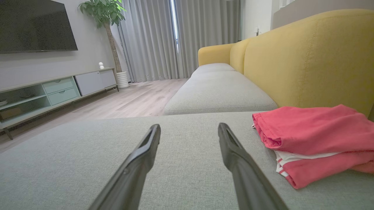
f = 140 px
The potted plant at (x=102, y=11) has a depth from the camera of 8.6 feet.
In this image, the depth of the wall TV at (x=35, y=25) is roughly 5.7 feet.
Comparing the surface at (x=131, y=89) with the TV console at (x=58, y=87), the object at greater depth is the surface at (x=131, y=89).
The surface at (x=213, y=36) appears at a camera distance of 10.7 feet.
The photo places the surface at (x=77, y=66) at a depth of 8.0 feet.
